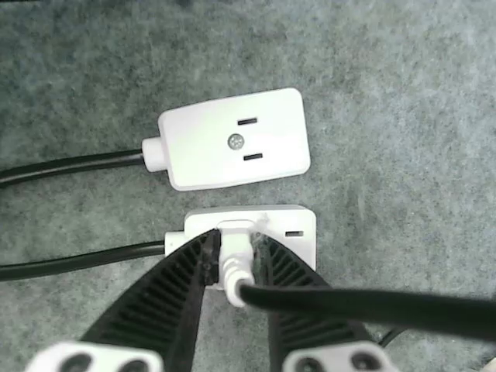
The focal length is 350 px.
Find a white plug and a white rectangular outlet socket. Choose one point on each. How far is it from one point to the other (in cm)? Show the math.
White plug: pixel (231, 141), depth ≈ 13.3 cm
White rectangular outlet socket: pixel (288, 224), depth ≈ 13.6 cm
Difference in the image plane ≈ 3.9 cm
Depth difference = 13.6 - 13.3 = 0.3 cm
Distance = √(difference in the image plane² + depth difference²) = √(3.9² + 0.3²) = 3.9 cm
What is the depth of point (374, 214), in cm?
16.1
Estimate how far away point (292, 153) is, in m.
0.137
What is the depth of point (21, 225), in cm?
14.1
